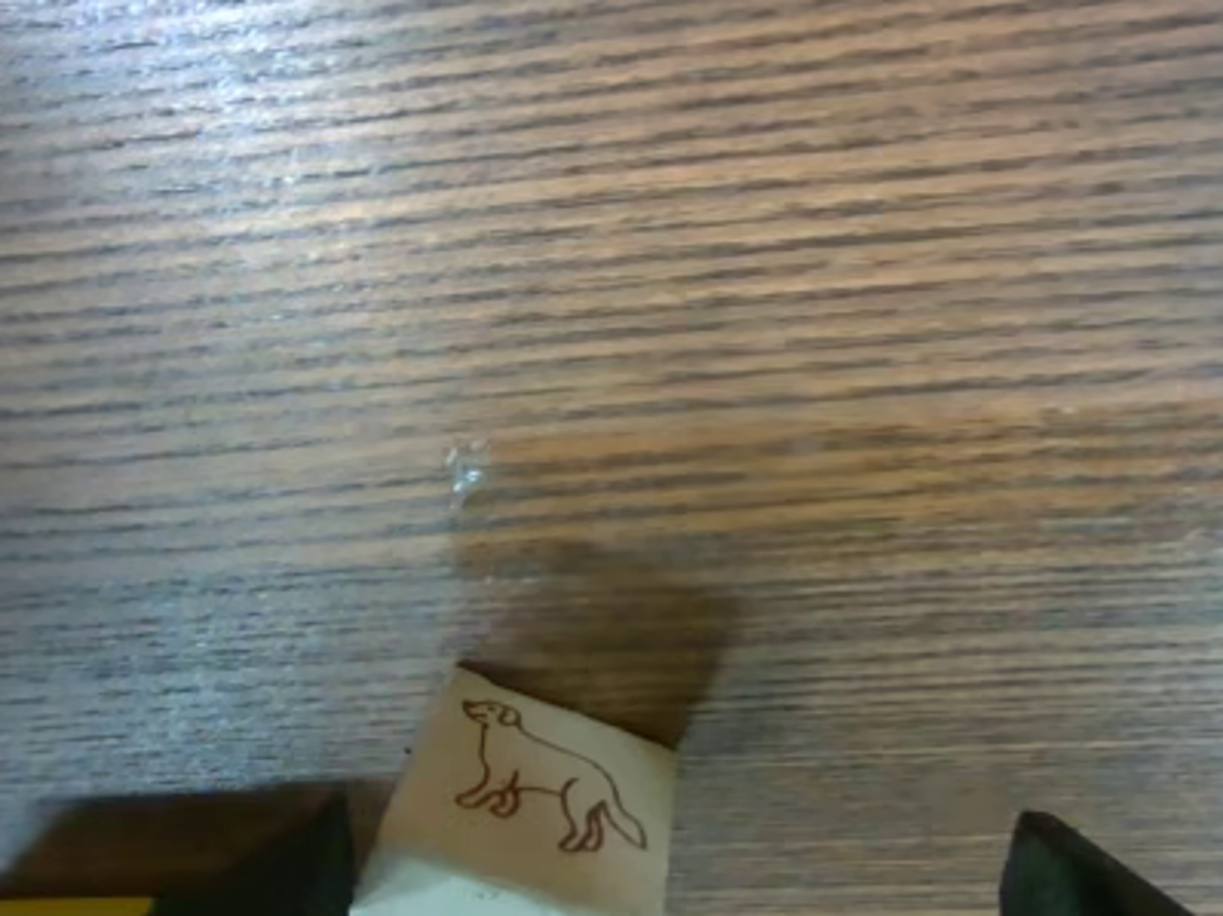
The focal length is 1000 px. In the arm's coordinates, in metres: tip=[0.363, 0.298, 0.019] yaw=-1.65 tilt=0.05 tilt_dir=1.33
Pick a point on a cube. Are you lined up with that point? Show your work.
Cube: pixel (513, 880)
Where the gripper would land: (689, 681)
Error right in the picture ≈ -0.016 m
Error up in the picture ≈ -0.007 m
Picture right, in the arm's axes = (cos(yaw), sin(yaw)) = (cos(-1.65), sin(-1.65)) = (-0.079, -0.997)
Picture up, in the arm's axes = (-sin(yaw), cos(yaw)) = (0.997, -0.079)
Move = error right × picture right + error up × picture up = -0.016 × (-0.079, -0.997) + (-0.007) × (0.997, -0.079) = (-0.006, 0.017) m
New position = tip + move = (0.363, 0.298) + (-0.006, 0.017) = (0.357, 0.315) m
Distance to move = √((-0.006)² + 0.017²) = 0.018 m
Lined up (within 0.02 m)? 0.018 < 0.02, so yes
